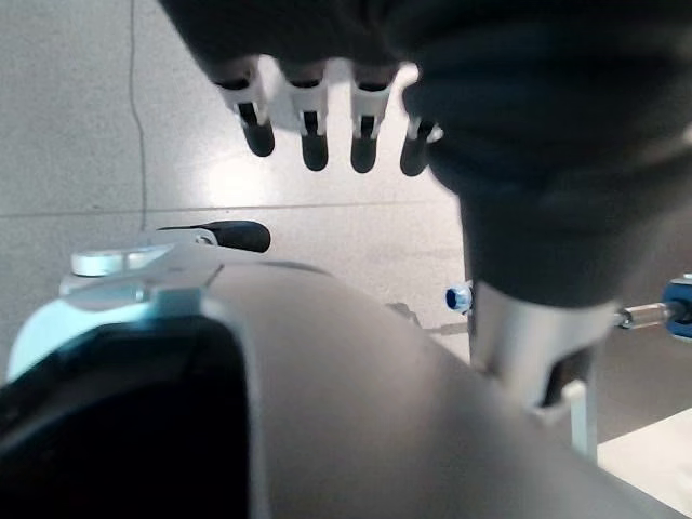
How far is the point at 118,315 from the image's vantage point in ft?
0.239

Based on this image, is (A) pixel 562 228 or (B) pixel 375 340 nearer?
(A) pixel 562 228

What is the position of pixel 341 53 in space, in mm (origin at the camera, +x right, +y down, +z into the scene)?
(-3, -57, 85)

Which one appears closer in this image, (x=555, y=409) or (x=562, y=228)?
(x=562, y=228)

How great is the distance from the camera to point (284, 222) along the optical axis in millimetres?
616

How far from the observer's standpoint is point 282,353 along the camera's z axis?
0.075 meters

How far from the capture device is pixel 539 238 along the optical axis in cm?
6.8

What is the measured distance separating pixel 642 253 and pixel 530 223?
0.024m

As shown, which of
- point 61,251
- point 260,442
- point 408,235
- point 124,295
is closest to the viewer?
point 260,442

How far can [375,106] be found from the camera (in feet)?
0.515

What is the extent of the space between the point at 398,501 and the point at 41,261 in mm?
669

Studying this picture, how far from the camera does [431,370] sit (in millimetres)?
84

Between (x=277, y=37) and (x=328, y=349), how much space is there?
0.250 ft

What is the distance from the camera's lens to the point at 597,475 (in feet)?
0.234

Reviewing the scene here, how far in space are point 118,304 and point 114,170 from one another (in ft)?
1.939

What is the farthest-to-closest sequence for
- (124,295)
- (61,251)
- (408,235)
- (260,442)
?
(408,235) → (61,251) → (124,295) → (260,442)

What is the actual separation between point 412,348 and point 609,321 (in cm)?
4.7

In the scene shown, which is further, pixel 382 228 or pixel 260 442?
pixel 382 228

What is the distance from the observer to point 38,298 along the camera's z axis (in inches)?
20.22

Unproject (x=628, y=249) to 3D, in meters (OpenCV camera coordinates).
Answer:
(0.054, -0.006, 0.066)

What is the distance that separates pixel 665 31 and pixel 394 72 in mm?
102

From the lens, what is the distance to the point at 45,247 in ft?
1.683

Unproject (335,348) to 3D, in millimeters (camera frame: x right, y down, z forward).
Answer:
(-4, 17, 81)
